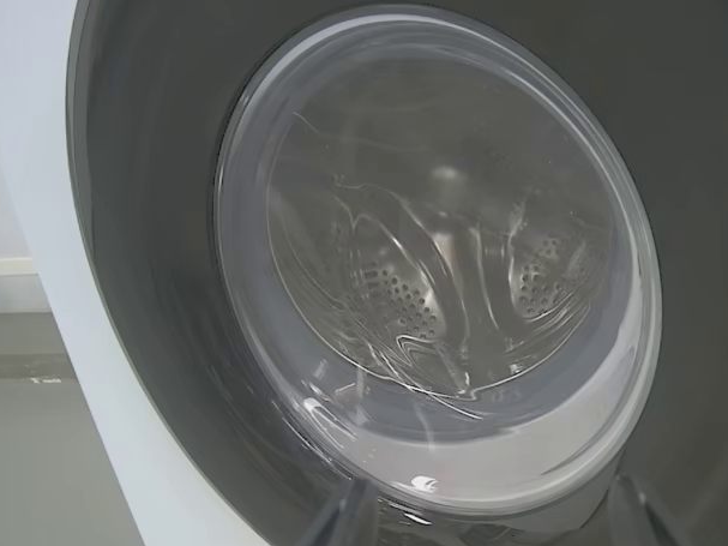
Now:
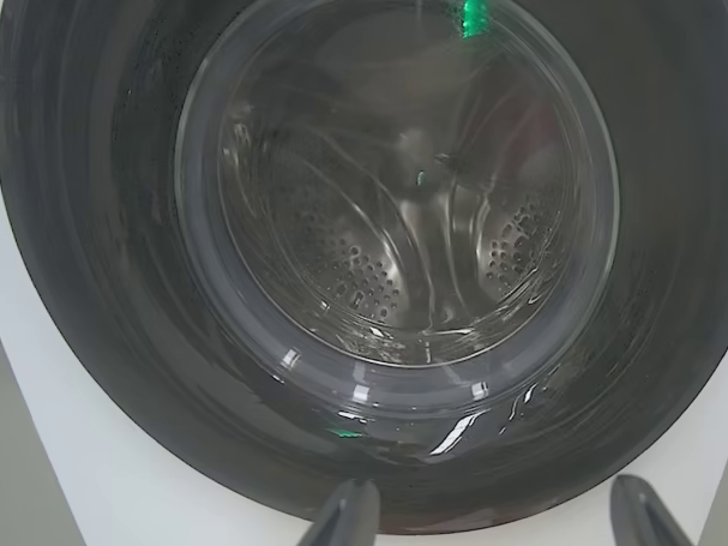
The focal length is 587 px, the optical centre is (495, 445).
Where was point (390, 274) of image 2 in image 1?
[427, 301]
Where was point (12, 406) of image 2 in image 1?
[74, 437]
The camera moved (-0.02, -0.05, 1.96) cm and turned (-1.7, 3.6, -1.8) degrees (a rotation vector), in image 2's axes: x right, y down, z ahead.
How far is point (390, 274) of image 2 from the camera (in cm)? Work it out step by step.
Match in image 1: (427, 301)
Lens distortion: small
Without the rotation = (427, 301) rotated by (1.7, -3.6, 1.8) degrees = (394, 278)
Shift in x = 394 - 390 = 4 px, too small to triangulate
Depth: about 47.3 cm
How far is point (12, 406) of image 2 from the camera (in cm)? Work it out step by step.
Match in image 1: (74, 437)
Lens distortion: too large to triangulate
Depth: about 105.7 cm
